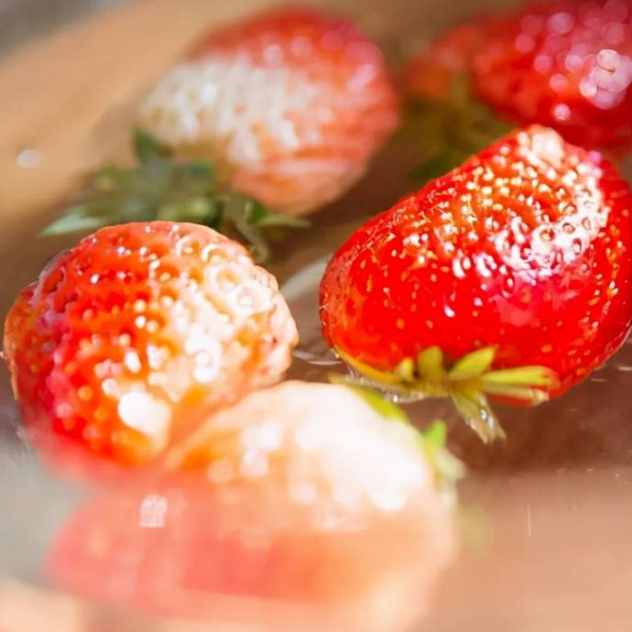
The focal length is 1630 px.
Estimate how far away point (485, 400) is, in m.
0.173
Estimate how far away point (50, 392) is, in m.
0.168
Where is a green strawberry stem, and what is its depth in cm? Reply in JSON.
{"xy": [170, 200], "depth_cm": 19.6}
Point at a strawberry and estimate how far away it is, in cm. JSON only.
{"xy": [272, 518], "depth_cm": 15.3}
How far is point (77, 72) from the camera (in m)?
0.225
